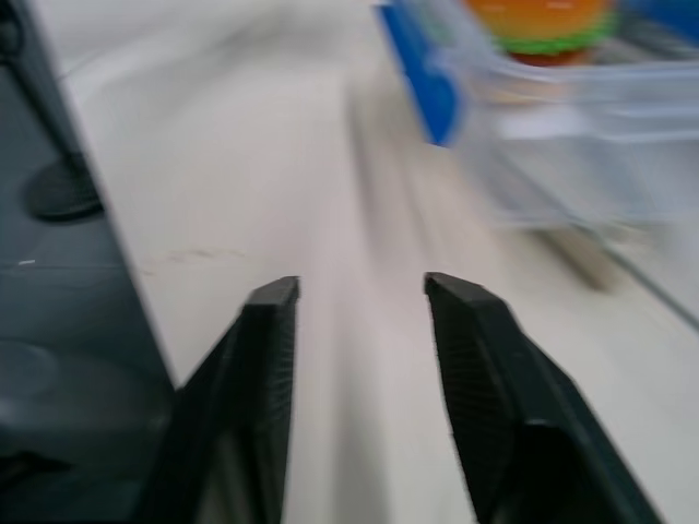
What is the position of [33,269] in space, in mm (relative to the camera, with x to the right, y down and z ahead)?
(-690, 24, 950)

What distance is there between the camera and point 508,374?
0.062 metres

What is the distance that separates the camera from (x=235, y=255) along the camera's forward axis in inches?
8.64

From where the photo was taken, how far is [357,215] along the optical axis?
23.4 cm

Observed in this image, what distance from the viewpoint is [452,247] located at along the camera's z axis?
212mm

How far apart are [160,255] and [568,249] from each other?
0.663 feet

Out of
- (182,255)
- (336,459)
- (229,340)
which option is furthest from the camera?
(182,255)

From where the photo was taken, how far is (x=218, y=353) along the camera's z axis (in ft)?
0.224

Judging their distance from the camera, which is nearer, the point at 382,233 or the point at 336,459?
the point at 336,459

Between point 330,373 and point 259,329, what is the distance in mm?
102

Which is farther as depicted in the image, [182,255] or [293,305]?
[182,255]

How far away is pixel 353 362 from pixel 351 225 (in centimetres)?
8.4

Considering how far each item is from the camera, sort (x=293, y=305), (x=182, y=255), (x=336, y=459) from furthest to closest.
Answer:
(x=182, y=255) > (x=336, y=459) > (x=293, y=305)

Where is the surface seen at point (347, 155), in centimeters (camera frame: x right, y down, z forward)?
(0.2, -6.5, 27.3)

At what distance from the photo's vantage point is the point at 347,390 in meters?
0.161

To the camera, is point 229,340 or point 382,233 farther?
point 382,233

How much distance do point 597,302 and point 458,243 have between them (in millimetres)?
66

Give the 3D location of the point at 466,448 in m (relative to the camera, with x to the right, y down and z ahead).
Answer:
(0.021, 0.032, 0.073)

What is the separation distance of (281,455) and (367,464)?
3.32 inches

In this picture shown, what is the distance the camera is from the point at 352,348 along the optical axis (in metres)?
0.173

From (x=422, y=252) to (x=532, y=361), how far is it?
14.8cm

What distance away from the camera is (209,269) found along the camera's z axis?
21.4cm

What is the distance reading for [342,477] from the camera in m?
0.140
